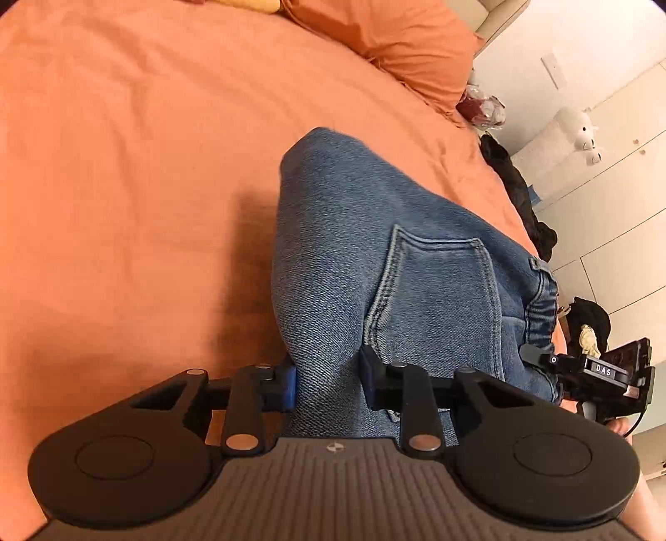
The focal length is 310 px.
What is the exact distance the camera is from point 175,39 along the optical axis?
0.261 metres

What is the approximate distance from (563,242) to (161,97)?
211.3cm

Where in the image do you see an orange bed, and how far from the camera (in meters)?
[125, 146], 0.186 meters

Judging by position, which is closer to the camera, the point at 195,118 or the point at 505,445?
the point at 505,445

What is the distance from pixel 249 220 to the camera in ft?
0.758

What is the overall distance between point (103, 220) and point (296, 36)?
51.4 centimetres

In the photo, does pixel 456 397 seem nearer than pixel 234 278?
Yes

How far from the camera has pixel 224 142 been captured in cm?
24.3

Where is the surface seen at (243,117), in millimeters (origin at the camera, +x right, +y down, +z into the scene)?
(-90, -161, 269)

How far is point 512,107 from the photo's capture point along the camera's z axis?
1302mm

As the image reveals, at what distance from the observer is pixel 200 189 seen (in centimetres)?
21.3

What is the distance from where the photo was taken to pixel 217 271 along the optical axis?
0.657ft

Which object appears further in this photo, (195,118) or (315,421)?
(195,118)

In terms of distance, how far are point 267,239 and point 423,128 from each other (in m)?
0.487

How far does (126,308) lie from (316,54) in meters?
0.520

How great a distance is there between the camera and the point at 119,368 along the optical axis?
14.0 centimetres

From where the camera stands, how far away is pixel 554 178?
1304 millimetres

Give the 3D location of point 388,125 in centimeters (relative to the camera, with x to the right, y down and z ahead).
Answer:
(8.7, -25.1, 45.4)
